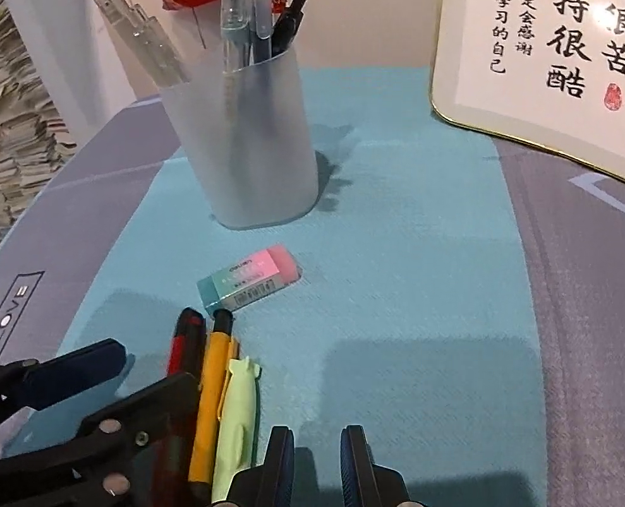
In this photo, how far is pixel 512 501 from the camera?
0.335ft

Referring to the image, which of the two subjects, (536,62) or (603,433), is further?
(536,62)

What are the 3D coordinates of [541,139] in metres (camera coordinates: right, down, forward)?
(0.160, -0.091, 0.238)

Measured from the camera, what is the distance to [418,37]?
0.522m

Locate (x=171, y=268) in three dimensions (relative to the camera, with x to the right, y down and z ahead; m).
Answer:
(-0.080, 0.006, 0.214)

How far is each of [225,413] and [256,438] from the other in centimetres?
1.5

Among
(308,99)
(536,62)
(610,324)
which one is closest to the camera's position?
(610,324)

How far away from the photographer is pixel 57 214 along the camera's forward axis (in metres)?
0.295

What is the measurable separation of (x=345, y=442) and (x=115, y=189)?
0.283 meters

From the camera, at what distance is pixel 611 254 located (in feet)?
0.561

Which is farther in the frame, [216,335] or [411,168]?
[411,168]

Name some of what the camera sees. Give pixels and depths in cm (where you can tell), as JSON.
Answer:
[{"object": "frosted translucent pen cup", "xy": [245, 152], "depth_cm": 18.8}, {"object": "pale green pen", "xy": [237, 422], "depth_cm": 13.4}, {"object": "gold-framed white calligraphy plaque", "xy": [567, 32]}]

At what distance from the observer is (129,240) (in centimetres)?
24.2

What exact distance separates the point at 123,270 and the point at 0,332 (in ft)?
0.375

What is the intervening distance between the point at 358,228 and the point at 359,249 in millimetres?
16

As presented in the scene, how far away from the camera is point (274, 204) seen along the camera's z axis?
8.36 inches

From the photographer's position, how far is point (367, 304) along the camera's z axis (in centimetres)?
17.3

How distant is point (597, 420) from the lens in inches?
4.52
